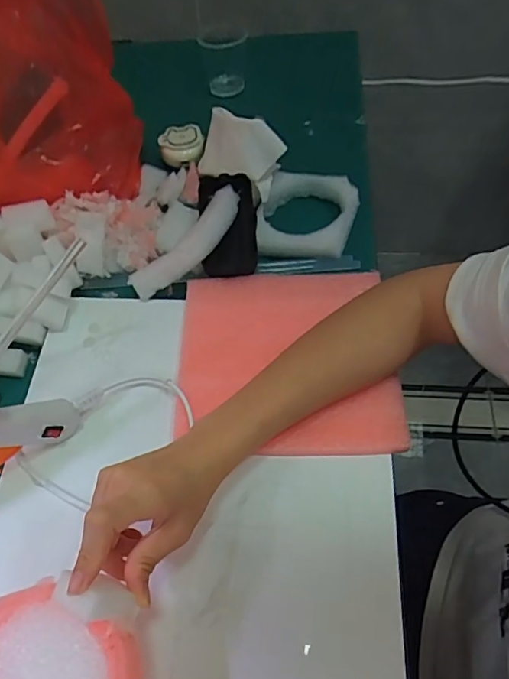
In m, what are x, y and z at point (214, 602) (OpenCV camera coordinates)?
(-0.026, 0.175, 0.315)

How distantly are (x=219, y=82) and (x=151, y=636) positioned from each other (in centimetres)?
63.3

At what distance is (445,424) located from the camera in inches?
47.58

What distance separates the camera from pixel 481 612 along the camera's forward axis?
415mm

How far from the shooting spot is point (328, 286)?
466 mm

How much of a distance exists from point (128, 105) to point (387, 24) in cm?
81.5

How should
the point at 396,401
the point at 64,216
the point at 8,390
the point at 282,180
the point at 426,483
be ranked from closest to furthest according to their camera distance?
the point at 396,401, the point at 8,390, the point at 64,216, the point at 282,180, the point at 426,483

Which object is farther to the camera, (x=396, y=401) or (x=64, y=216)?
(x=64, y=216)

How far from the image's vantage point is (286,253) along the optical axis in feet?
1.657

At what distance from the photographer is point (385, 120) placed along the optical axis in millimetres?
1177

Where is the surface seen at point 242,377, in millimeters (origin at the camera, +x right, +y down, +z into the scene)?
(-10, 33, 411)

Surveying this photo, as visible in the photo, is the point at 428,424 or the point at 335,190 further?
the point at 428,424

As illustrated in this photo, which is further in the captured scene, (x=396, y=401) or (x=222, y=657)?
(x=396, y=401)

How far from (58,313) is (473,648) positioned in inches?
18.20

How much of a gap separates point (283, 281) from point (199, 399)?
140 millimetres

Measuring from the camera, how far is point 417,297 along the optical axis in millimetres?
379

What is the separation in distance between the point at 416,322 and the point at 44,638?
0.309 metres

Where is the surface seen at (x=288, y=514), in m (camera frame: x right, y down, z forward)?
(0.025, 0.127, 0.353)

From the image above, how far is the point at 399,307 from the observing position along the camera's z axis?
1.244ft

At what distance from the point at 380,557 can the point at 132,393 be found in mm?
230

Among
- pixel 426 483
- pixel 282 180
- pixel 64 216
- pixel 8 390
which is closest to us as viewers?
pixel 8 390

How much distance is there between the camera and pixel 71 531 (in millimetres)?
344

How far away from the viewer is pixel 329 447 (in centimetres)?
37.3
